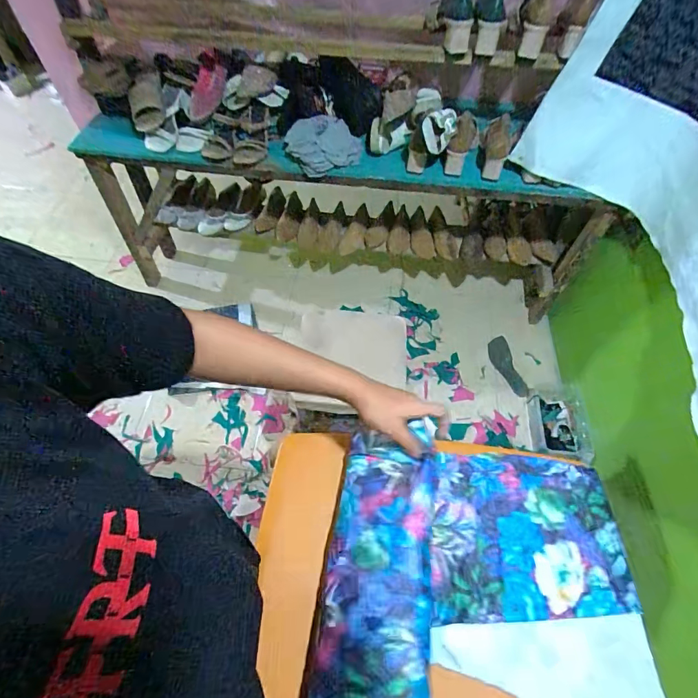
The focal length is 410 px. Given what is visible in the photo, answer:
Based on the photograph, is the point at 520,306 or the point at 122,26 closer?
the point at 122,26

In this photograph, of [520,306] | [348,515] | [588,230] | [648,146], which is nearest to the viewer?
[348,515]

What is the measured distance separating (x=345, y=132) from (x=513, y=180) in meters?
0.45

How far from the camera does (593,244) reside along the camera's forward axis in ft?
4.11

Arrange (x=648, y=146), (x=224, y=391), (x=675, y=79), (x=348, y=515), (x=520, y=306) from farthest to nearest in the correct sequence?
(x=520, y=306) > (x=224, y=391) > (x=648, y=146) > (x=675, y=79) > (x=348, y=515)

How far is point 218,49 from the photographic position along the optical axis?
0.98m

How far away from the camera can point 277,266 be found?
6.013 ft

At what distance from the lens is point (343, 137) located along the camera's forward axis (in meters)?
1.06

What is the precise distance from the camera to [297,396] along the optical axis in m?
0.84

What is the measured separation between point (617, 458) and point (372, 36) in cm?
129.0

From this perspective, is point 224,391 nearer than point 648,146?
No

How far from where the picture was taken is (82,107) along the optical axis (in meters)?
1.07

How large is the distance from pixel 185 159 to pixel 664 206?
1.21 m

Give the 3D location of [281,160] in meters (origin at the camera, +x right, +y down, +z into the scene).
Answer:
(-0.184, -0.511, 1.107)

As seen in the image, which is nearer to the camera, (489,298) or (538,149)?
(538,149)

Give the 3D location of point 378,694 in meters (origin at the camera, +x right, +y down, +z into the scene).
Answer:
(0.026, 0.301, 0.355)

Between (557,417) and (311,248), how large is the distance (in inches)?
44.30

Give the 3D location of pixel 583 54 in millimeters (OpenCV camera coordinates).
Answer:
(492, -620, 859)

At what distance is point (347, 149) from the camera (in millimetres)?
1074

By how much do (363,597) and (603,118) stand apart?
1.11 m

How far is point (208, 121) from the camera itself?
1.10 m

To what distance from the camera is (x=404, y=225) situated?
1.54 m
